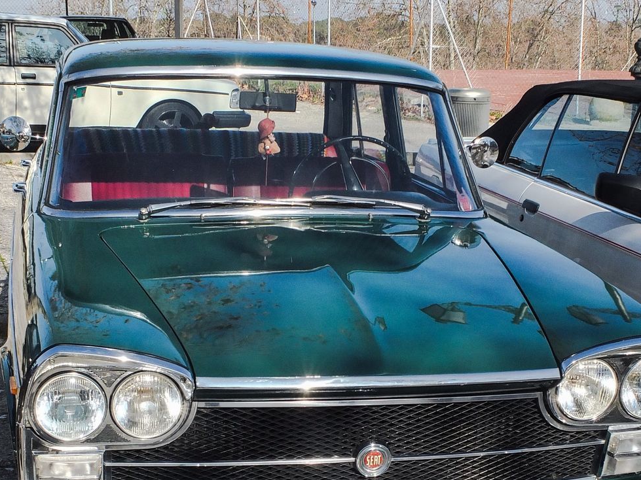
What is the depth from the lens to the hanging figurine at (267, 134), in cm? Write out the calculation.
Edge pixels: (266, 117), (273, 155)
Actual size across the line of sight ≈ 16.3 cm
Apparent size = √((273 - 266)² + (155 - 117)²) = 39 px
Focal length ≈ 950 px
Depth = focal length × actual size / apparent size = 950 × 16.3 / 39 = 397.1 cm
